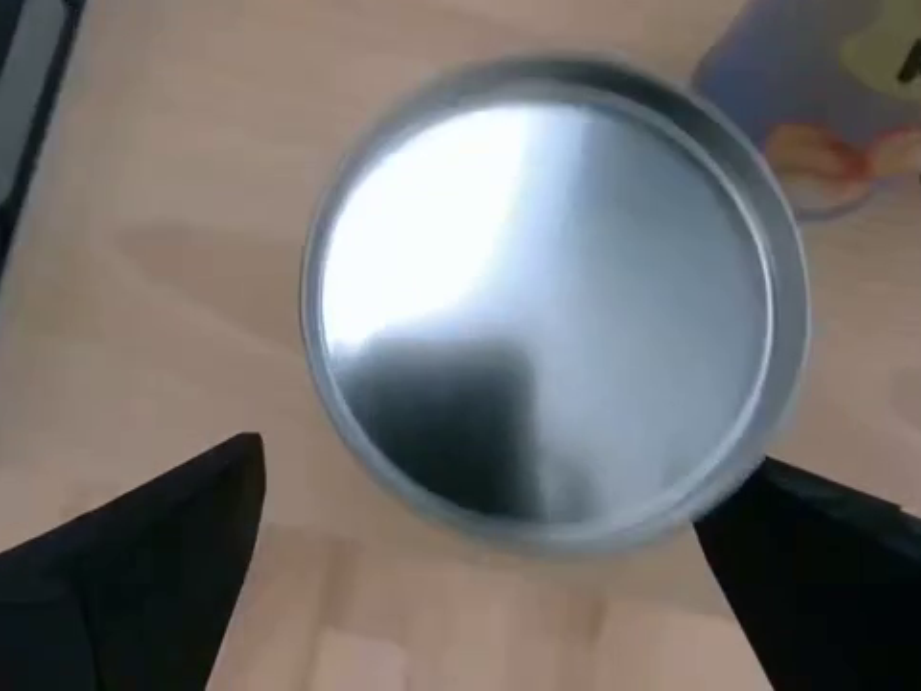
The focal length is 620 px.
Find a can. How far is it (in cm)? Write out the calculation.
Location: (553, 279)
Opposite edges: (554, 58), (554, 551)
Size in pixels = 551 - 58 = 493 px
Real size ≈ 6.9 cm
Distance = focal length · real size / size in pixels = 620 · 6.9 / 493 = 8.7 cm
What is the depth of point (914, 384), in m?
0.182
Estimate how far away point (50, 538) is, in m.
0.068
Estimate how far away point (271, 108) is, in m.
0.192
